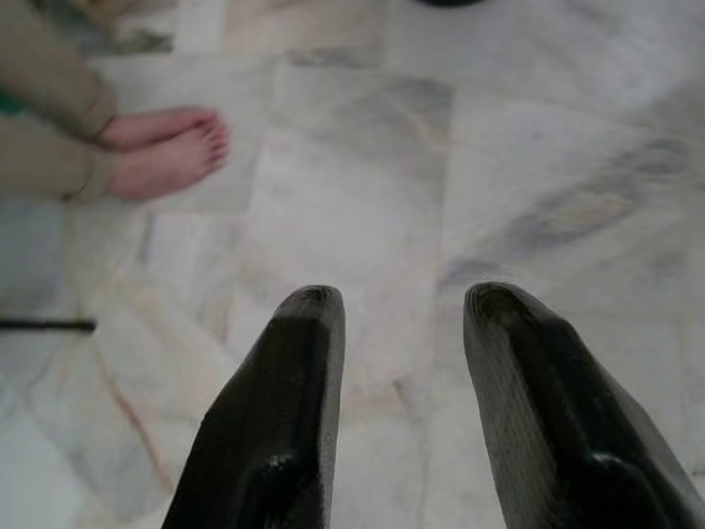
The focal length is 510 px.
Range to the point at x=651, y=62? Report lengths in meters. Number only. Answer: 0.80
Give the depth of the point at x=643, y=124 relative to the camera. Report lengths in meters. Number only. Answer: 0.78
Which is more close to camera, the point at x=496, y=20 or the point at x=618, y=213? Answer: point at x=618, y=213
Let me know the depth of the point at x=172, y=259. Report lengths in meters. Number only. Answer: 0.88
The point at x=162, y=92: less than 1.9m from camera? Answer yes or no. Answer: Yes
